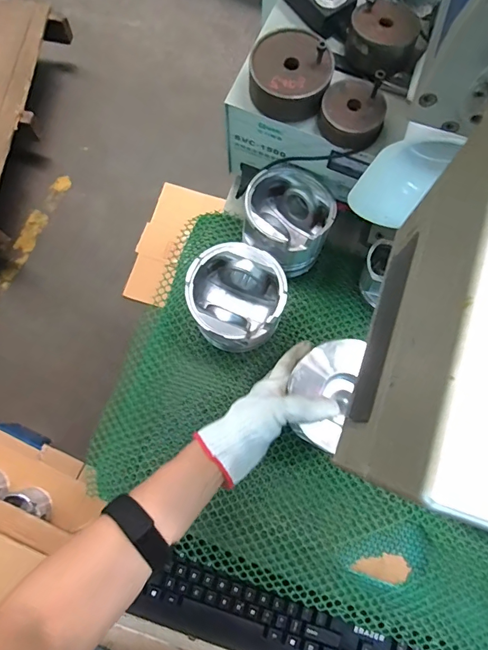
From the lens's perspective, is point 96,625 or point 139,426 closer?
point 96,625

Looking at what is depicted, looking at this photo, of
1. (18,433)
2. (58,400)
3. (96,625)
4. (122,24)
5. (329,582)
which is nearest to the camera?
(96,625)

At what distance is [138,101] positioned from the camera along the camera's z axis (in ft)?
5.174

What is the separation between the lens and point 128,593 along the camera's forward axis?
1.063 feet

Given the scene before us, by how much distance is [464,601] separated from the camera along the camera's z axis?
484 millimetres

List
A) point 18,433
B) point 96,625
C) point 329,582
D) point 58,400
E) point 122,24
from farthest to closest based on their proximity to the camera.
point 122,24
point 58,400
point 18,433
point 329,582
point 96,625

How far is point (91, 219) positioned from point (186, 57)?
799mm

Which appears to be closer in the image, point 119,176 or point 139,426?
point 139,426

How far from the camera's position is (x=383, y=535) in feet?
1.606

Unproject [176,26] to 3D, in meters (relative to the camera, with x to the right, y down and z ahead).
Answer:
(-0.265, -1.163, 1.635)

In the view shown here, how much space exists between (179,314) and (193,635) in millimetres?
432

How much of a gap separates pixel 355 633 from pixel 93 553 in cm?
41.1

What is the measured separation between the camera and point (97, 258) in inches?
56.70

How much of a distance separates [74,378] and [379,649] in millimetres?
1146

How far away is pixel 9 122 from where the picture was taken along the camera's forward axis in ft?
4.139

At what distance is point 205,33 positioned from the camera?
1.703 m

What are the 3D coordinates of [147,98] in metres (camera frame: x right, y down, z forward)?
(-0.368, -0.865, 1.601)

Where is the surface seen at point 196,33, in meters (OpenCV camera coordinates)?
(-0.192, -1.174, 1.685)

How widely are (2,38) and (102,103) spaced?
13.20 inches

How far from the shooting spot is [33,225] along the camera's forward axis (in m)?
1.417

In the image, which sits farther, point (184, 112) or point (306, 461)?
point (184, 112)

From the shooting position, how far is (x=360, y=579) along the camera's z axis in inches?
19.07

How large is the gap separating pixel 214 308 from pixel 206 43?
1678 mm
